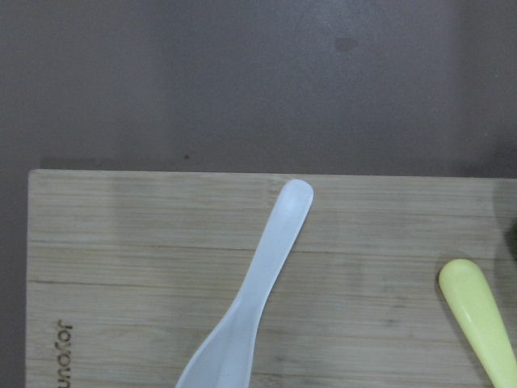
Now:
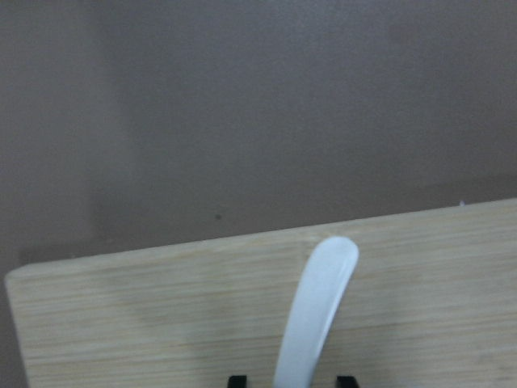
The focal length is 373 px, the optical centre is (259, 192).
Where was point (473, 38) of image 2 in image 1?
[395, 55]
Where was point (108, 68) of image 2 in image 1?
[124, 29]
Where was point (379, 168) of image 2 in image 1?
[314, 138]
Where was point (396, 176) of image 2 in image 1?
[325, 146]
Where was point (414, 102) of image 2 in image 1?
[346, 94]
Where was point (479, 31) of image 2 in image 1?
[399, 52]
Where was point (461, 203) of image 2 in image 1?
[369, 174]
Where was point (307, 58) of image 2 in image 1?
[274, 49]
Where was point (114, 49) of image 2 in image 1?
[131, 16]
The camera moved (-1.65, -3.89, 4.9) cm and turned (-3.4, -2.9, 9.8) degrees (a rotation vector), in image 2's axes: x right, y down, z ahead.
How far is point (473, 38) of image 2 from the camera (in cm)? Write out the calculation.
In image 1: (395, 55)
Lens distortion: small
With the camera's turn undone = (395, 55) rotated by (3.4, 2.9, -9.8) degrees = (392, 2)
Parallax in x = 392 - 473 = -81 px
Pixels from centre = 392 - 259 = 133 px
Depth = (focal length * move right - pixels from centre * move ahead) / parallax = (373 * (-1.65) - 133 * 4.9) / (-81) = (-615.45 - 651.7) / (-81) = -1267.15 / (-81) = 15.6 cm
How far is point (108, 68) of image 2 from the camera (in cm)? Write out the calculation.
In image 1: (124, 29)
Lens distortion: small
With the camera's turn undone = (124, 29) rotated by (3.4, 2.9, -9.8) degrees = (114, 30)
Parallax in y = 30 - 68 = -38 px
Pixels from centre = 30 - 192 = -162 px
Depth = (focal length * move down - pixels from centre * move ahead) / parallax = (373 * (-3.89) - (-162) * 4.9) / (-38) = (-1450.97 - (-793.8)) / (-38) = -657.17 / (-38) = 17.3 cm
